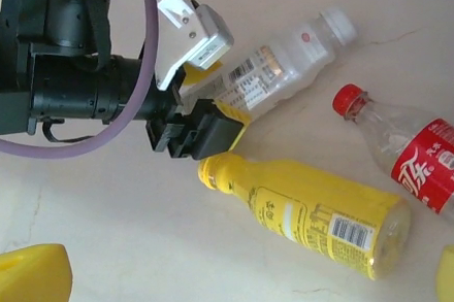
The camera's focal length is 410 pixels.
To list the white cap at pixel (335, 17) after the red-labelled bottle at pixel (443, 167) when naming things across the image from one edge to the other, which edge, left or right, do you begin at?
=> Right.
If the arm carries something sideways from the white cap at pixel (335, 17) to the red-labelled bottle at pixel (443, 167), which direction does it move across the picture, right or left?
=> Right.
Measuring distance in pixels from the image's bottom edge, which of the white bottle at pixel (285, 64) or the white cap at pixel (335, 17) is closer?
=> The white bottle.
